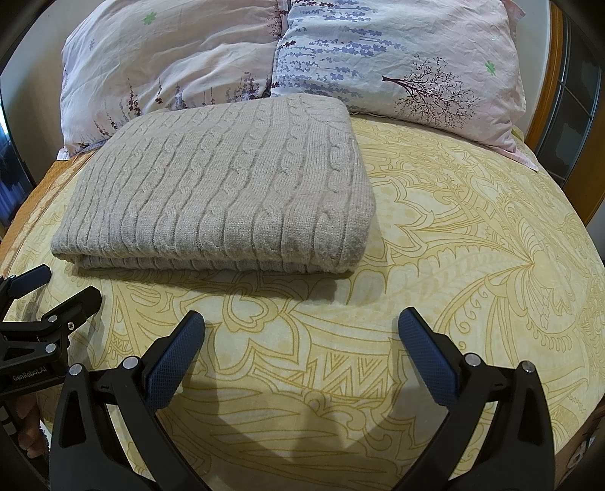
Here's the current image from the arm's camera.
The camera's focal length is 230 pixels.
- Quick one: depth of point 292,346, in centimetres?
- 10.4 cm
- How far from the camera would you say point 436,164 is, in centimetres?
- 21.0 cm
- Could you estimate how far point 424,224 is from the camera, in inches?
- 6.1 in
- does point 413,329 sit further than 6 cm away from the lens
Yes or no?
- Yes
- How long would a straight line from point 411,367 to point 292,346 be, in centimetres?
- 6.1 cm
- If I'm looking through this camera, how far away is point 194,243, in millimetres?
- 96 mm
